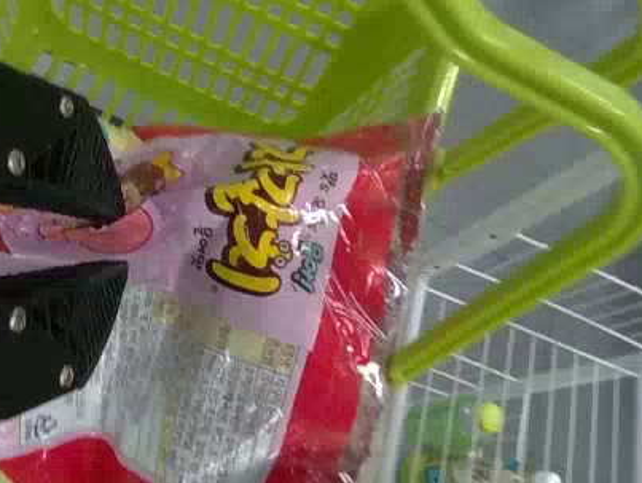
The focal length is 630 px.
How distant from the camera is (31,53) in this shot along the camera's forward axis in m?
0.372

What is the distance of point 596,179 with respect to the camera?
1.208ft

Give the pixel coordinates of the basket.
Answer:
(172, 2)

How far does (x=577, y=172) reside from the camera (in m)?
0.378

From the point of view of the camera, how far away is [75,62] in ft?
1.264

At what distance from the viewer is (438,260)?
515 mm

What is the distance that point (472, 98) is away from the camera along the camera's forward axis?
1680 millimetres

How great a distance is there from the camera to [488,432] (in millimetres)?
668

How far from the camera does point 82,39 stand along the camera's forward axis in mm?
374
